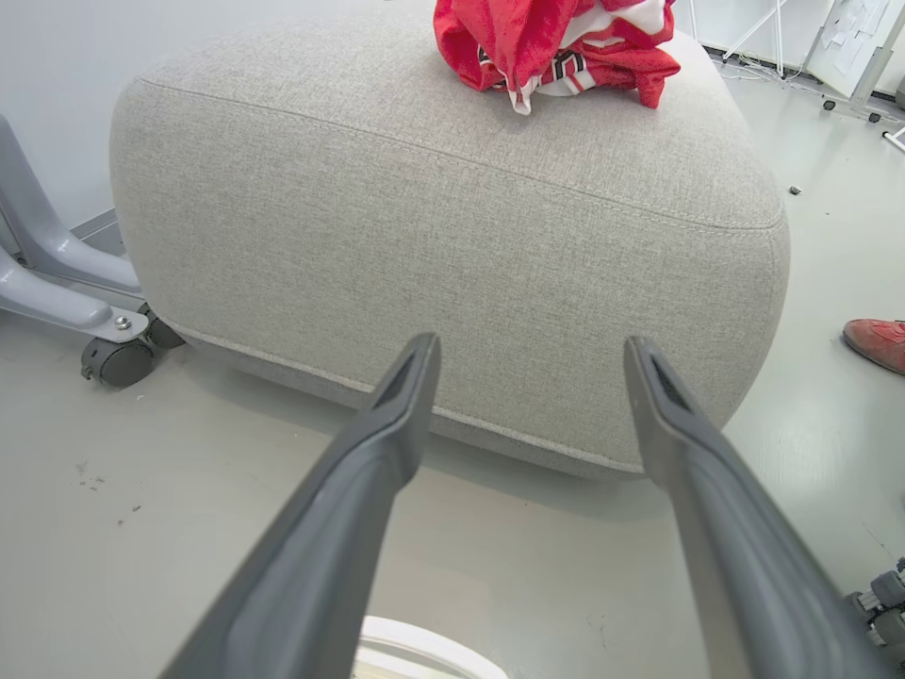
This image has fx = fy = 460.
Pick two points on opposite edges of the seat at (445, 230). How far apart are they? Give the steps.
Physical size: about 51.3 cm
Opposite edges: (111, 187), (788, 275)
Size in pixels = sqrt((788 - 111)^2 + (275 - 187)^2) = 683 px
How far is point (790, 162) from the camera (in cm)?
157.1
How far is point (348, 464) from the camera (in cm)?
7.1
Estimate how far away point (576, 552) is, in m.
0.440
